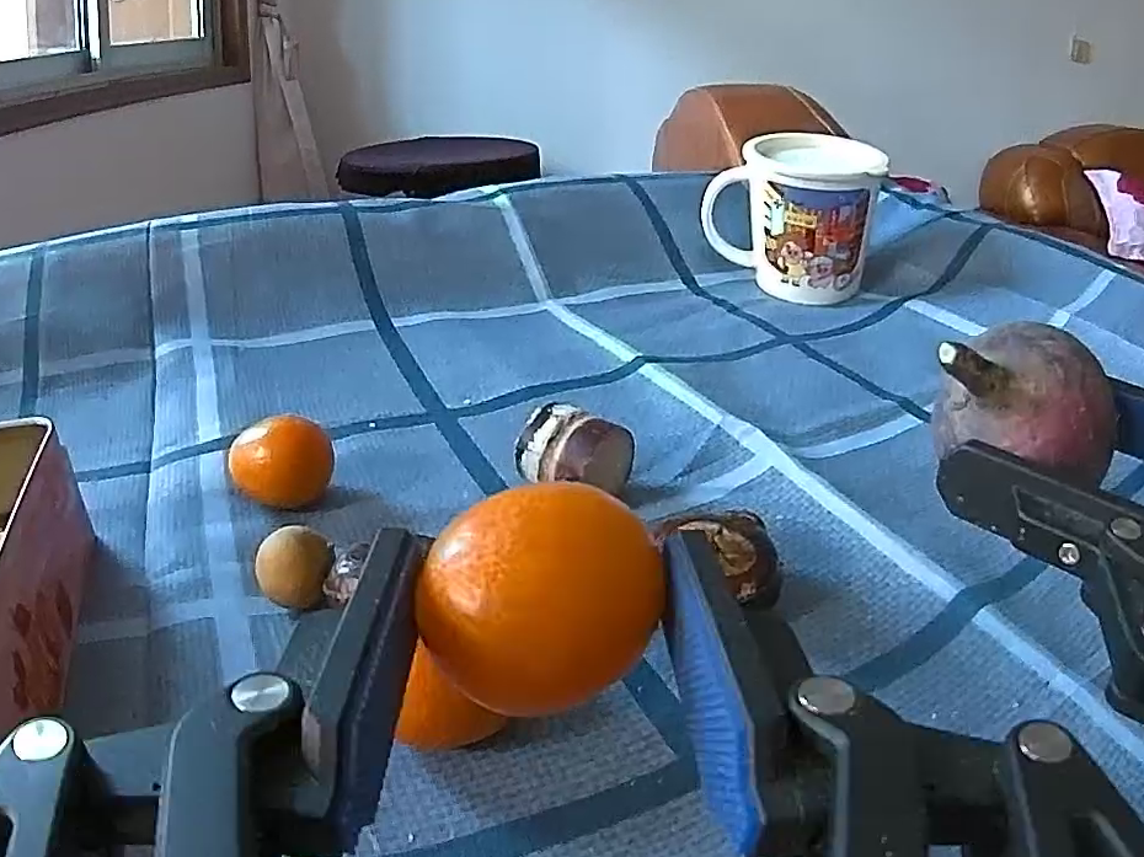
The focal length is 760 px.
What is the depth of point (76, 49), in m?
1.533
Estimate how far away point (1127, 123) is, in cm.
217.9
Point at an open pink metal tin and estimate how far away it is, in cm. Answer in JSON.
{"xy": [31, 590], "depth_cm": 17.1}
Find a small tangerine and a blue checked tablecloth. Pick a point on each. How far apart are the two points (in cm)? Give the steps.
Small tangerine: at (281, 460), depth: about 25.8 cm
Blue checked tablecloth: at (837, 563), depth: about 23.4 cm
Difference across the image: about 19.5 cm
Depth difference = 25.8 - 23.4 = 2.4 cm
Total distance = sqrt(difference across the image^2 + depth difference^2) = sqrt(19.5^2 + 2.4^2) = 19.6 cm
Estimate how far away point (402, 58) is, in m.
2.498
